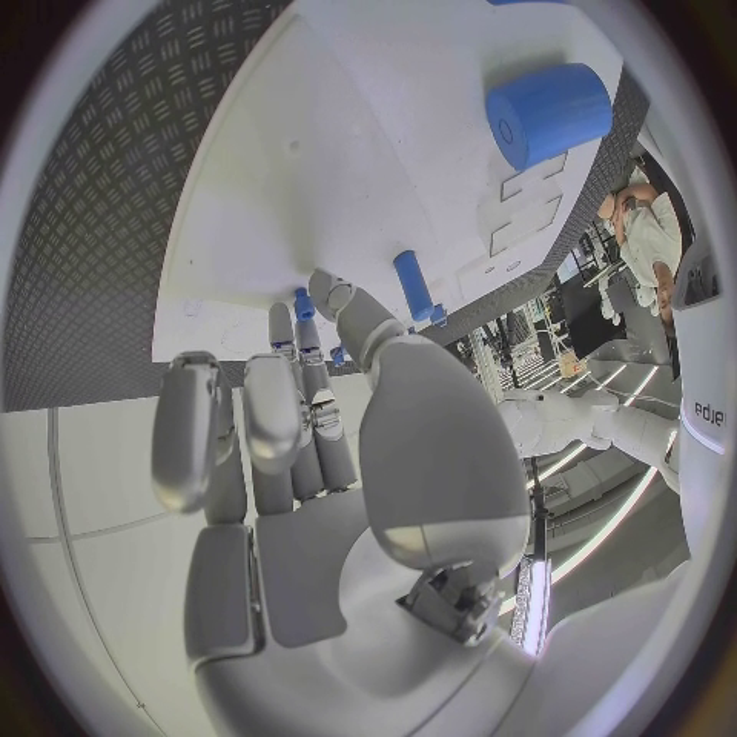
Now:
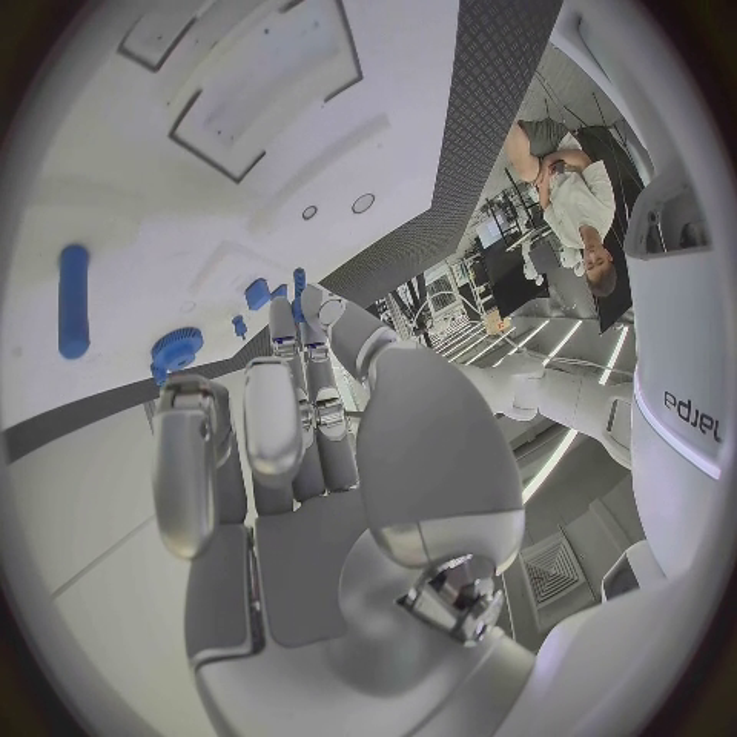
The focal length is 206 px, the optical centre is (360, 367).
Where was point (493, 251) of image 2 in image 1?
[570, 286]
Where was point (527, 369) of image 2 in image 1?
[604, 402]
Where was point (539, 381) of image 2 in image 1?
[614, 414]
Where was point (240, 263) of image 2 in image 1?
[437, 291]
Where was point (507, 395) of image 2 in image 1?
[587, 424]
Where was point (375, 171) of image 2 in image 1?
[523, 248]
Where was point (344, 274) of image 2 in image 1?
[470, 307]
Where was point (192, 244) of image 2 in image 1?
[430, 274]
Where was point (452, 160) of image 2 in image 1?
[560, 236]
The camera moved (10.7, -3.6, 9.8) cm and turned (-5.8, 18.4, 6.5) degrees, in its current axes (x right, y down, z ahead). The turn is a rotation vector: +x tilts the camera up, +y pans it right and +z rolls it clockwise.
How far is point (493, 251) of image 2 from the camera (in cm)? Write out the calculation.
Same point in image 1: (570, 286)
Lens distortion: too large to triangulate
Depth ≈ 233.7 cm
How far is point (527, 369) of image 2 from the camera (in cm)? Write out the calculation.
Same point in image 1: (604, 402)
Lens distortion: too large to triangulate
Depth ≈ 34.3 cm
